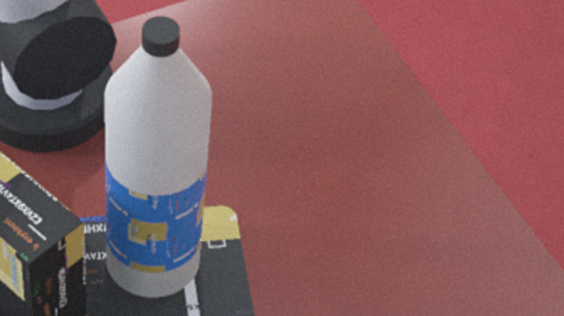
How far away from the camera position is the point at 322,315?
1359mm

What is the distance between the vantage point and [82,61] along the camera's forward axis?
4.533ft

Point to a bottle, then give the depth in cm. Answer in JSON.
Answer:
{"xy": [156, 164], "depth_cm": 120.0}

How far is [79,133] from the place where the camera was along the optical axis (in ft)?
4.729

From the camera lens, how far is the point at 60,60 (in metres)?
1.364
